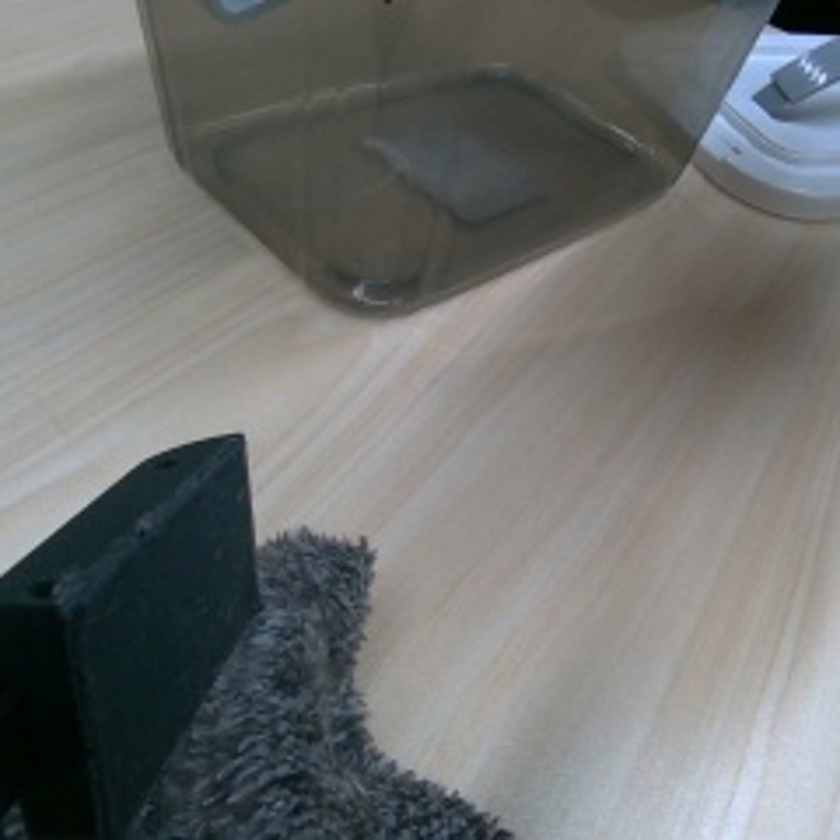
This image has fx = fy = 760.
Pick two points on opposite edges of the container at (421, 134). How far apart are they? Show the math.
Physical span: about 20.6 cm
Opposite edges: (176, 157), (691, 157)
Span in the image = 691 - 176 = 515 px
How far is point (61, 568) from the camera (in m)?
0.07
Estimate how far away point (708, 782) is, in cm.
17.3
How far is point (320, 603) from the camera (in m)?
0.15
